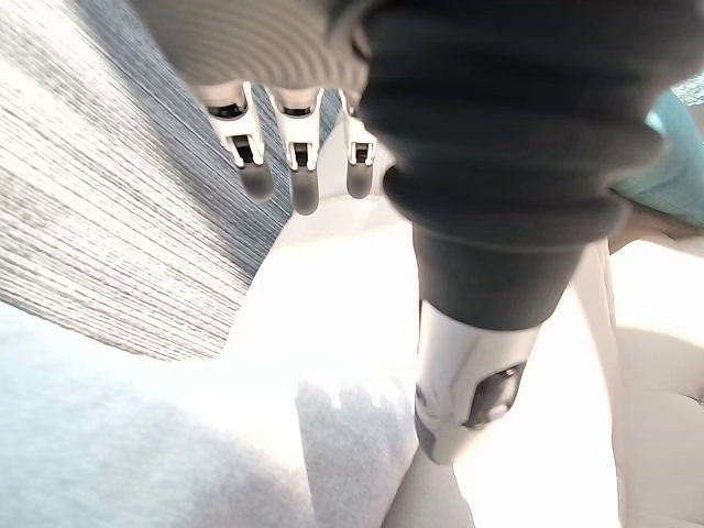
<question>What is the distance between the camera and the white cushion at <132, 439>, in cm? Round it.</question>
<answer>I'd say 11 centimetres.</answer>
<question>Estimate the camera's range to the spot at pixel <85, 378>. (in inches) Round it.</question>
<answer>Maybe 5 inches.</answer>
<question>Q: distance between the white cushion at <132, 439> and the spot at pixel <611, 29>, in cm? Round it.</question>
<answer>Best guess: 15 centimetres.</answer>
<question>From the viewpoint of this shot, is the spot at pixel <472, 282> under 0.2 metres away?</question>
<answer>yes</answer>
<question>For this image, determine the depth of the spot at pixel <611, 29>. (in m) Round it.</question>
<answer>Looks like 0.04 metres.</answer>
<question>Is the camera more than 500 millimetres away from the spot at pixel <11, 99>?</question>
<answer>no</answer>
